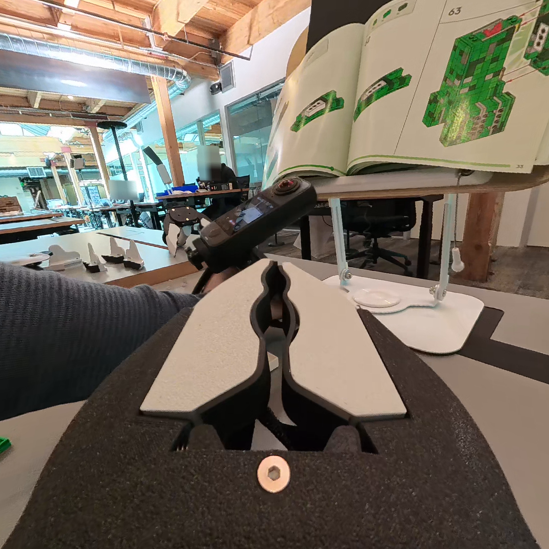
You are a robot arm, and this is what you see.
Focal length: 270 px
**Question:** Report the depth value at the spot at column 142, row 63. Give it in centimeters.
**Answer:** 420.5 cm.

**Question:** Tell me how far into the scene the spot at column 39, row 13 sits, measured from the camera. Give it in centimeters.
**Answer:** 369.4 cm.

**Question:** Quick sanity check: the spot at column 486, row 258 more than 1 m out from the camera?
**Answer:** Yes.

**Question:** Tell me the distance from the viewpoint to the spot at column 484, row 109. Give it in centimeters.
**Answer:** 23.2 cm.

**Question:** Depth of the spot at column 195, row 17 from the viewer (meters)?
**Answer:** 4.533 m.

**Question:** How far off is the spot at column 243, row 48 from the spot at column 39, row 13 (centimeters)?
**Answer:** 277.5 cm.

